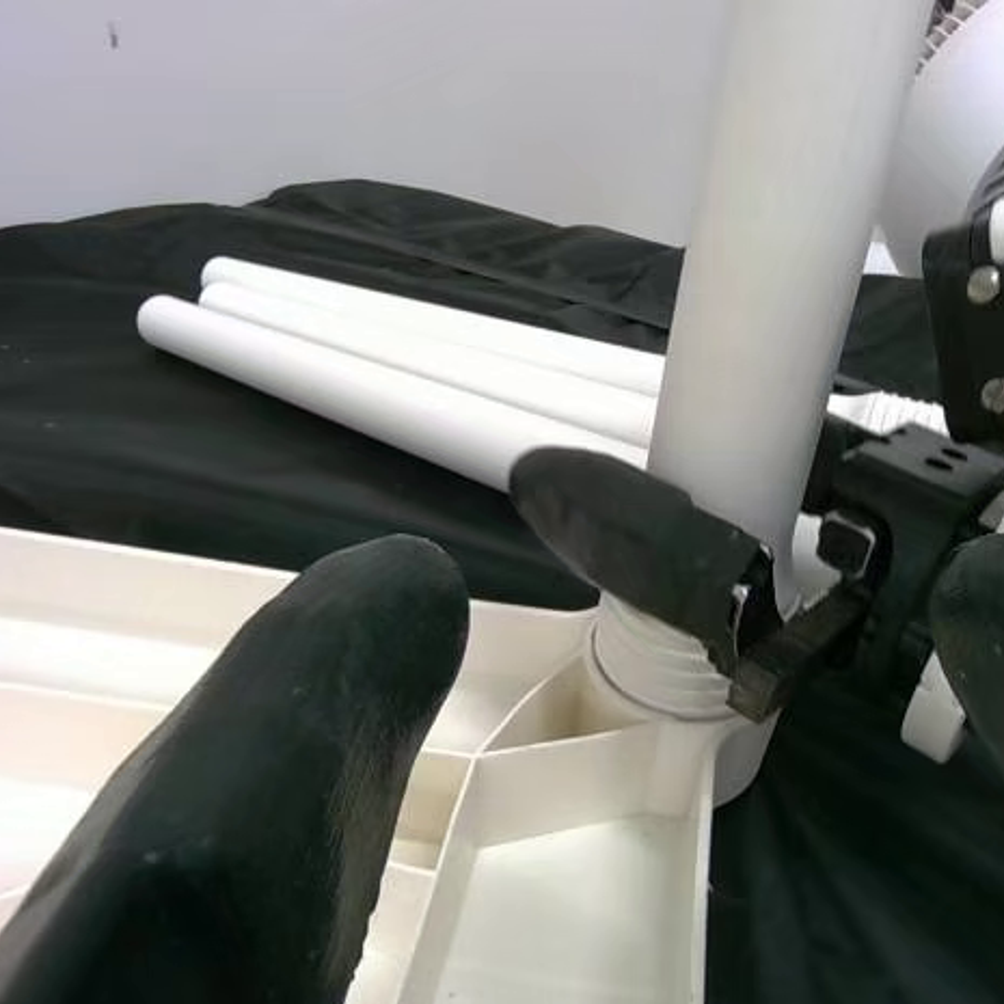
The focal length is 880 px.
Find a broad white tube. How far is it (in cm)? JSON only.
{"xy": [465, 432], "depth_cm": 32.6}
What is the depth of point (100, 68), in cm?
56.6
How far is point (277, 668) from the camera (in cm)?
6.8
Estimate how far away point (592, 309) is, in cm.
48.4
